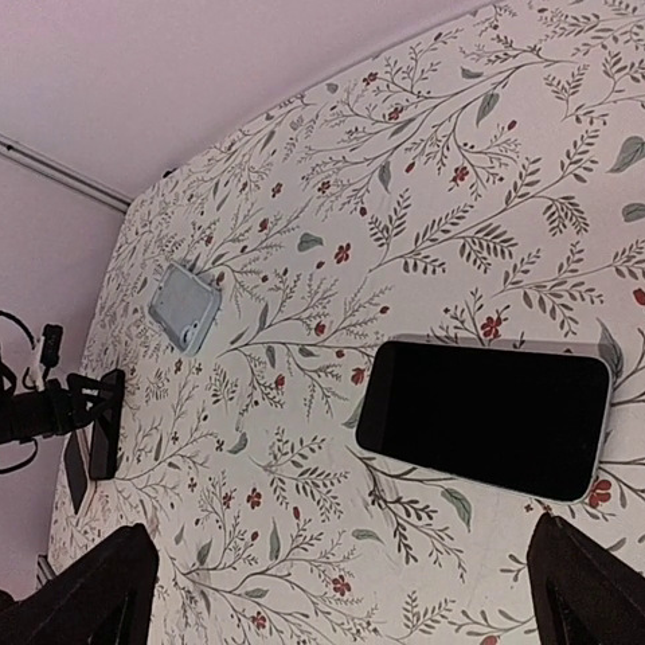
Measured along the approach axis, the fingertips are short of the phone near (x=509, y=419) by 108 millimetres.
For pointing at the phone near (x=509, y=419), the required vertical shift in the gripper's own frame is down.
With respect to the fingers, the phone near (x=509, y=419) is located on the right.
